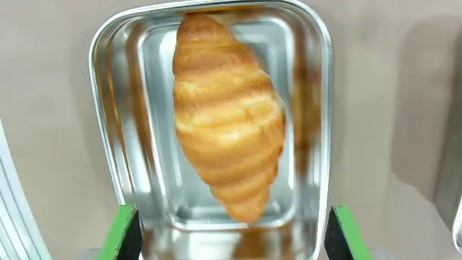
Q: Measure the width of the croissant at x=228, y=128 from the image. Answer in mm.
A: 65 millimeters.
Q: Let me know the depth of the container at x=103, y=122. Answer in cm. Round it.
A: 18 centimeters.
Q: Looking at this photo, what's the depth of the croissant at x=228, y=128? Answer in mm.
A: 186 millimeters.
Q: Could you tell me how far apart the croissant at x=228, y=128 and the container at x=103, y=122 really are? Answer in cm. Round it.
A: 7 centimeters.
